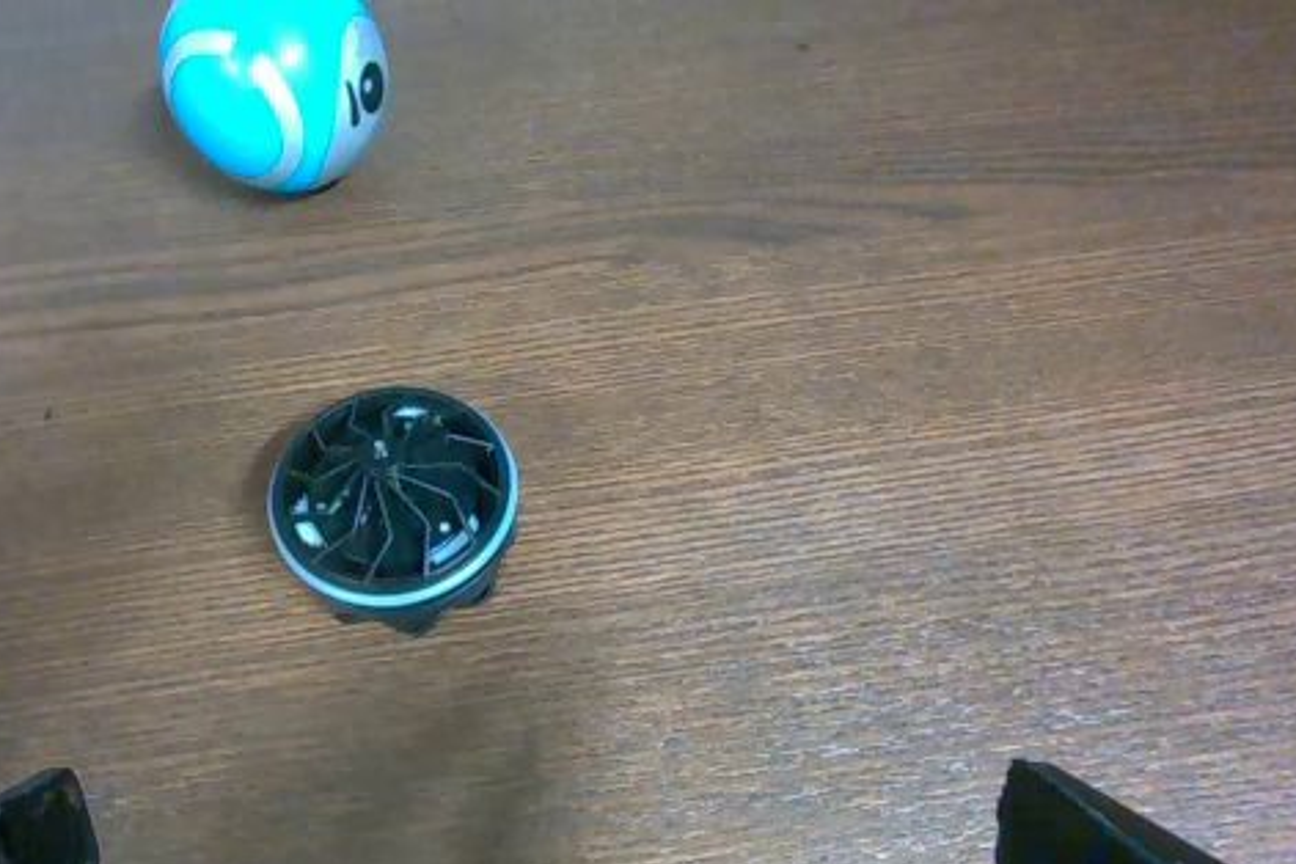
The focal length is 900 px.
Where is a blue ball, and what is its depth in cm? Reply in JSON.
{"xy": [273, 64], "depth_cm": 21.9}
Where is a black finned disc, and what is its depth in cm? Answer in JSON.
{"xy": [397, 471], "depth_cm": 18.9}
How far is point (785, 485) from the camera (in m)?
0.212
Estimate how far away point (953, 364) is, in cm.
22.9
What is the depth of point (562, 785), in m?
0.179
